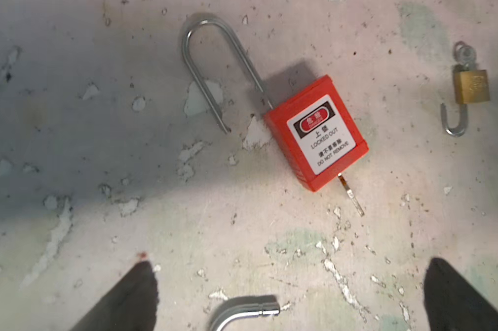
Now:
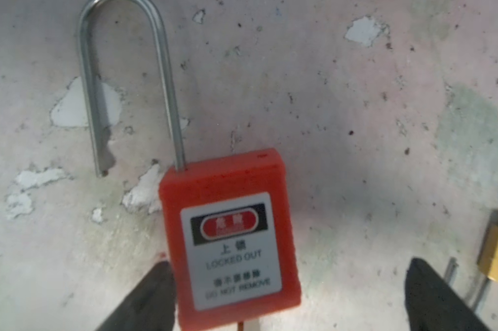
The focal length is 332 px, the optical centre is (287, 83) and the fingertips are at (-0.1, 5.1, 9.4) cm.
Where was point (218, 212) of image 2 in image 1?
[306, 115]
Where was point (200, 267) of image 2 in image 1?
[308, 149]
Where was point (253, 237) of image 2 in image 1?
[330, 121]
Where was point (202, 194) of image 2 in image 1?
[293, 109]
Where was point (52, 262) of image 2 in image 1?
[217, 200]
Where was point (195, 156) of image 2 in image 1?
[274, 102]
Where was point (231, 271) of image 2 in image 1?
[325, 145]
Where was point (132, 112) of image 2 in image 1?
[229, 91]
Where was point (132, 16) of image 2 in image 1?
[208, 35]
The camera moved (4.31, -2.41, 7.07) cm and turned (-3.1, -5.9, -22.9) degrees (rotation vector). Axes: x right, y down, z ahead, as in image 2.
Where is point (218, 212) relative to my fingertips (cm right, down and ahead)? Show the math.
Match in image 1: (306, 115)
Lens distortion: small
With the camera's turn undone = (306, 115) rotated by (3.1, 5.9, 22.9) degrees = (329, 109)
Disparity in x = 329 - 218 = 111 px
Pixels from centre = 329 - 287 = 42 px
Depth = (focal length * move right - pixels from centre * move ahead) / disparity = (332 * 4.31 - 42 * 7.07) / 111 = (1430.92 - 296.94) / 111 = 1133.98 / 111 = 10.2 cm
Right of the camera ≈ -2.1 cm
Down from the camera ≈ 3.7 cm
From the fingertips = (right, down, depth) - fingertips = (-2.1, 3.7, 10.2) - (-0.1, 5.1, 9.4) = (-2.0, -1.4, 0.8) cm
Is that point where the fingertips would close? maybe
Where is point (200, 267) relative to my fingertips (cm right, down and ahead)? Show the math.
Match in image 1: (308, 149)
Lens distortion: small
With the camera's turn undone = (308, 149) rotated by (3.1, 5.9, 22.9) degrees = (317, 141)
Disparity in y = 141 - 267 = -126 px
Pixels from centre = 141 - 83 = 58 px
Depth = (focal length * move down - pixels from centre * move ahead) / disparity = (332 * (-2.41) - 58 * 7.07) / (-126) = (-800.12 - 410.06) / (-126) = -1210.18 / (-126) = 9.6 cm
Right of the camera ≈ -2.5 cm
Down from the camera ≈ 4.9 cm
From the fingertips = (right, down, depth) - fingertips = (-2.5, 4.9, 9.6) - (-0.1, 5.1, 9.4) = (-2.4, -0.2, 0.2) cm
Is that point where the fingertips would close? maybe
